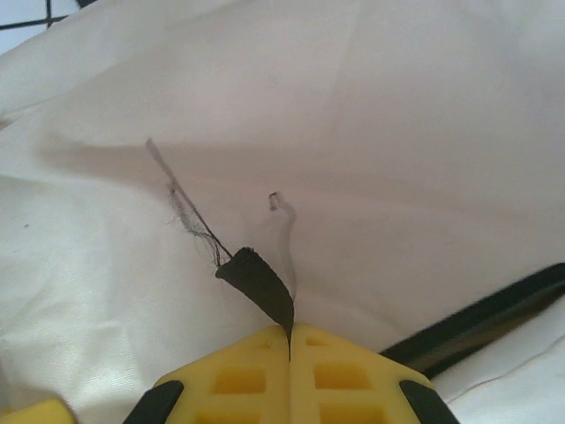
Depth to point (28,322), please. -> 13.4 centimetres
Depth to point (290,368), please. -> 6.7 centimetres
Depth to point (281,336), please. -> 8.1 centimetres
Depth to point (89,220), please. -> 14.7 centimetres
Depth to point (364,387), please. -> 6.8 centimetres
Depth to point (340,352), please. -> 7.4 centimetres
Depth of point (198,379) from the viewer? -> 6.4 centimetres
